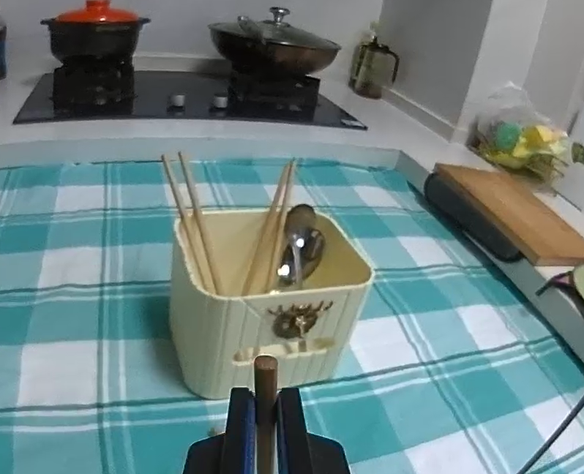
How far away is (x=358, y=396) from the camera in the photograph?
0.427 metres

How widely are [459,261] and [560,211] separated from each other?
38.6 cm

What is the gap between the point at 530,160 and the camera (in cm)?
95.7

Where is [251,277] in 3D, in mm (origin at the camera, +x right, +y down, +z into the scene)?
(-39, 39, 437)

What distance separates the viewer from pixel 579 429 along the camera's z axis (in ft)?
1.407

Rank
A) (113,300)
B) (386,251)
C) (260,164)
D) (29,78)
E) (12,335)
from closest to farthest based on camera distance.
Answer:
(12,335) < (113,300) < (386,251) < (260,164) < (29,78)

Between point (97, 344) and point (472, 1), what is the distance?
1.108 m

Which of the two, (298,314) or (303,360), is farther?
(303,360)

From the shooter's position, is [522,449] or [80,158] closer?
[522,449]

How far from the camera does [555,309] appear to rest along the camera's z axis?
57.2 centimetres

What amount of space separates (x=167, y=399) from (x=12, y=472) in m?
0.156

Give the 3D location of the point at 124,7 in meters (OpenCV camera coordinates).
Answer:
(-0.447, -0.653, 1.085)

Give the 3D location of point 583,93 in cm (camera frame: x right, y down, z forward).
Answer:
(73.1, -37.9, 92.5)

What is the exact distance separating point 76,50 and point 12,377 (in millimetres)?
737

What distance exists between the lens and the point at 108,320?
0.443 meters

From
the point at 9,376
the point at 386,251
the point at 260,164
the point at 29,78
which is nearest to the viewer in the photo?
the point at 9,376

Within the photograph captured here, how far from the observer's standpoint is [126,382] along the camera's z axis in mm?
380

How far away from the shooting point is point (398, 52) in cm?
127.4

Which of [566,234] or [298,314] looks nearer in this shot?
[298,314]

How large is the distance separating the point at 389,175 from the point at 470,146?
1.015ft

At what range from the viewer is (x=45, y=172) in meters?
0.677

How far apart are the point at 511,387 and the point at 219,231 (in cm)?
38.3

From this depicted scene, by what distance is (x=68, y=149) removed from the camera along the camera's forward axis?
69.9 centimetres
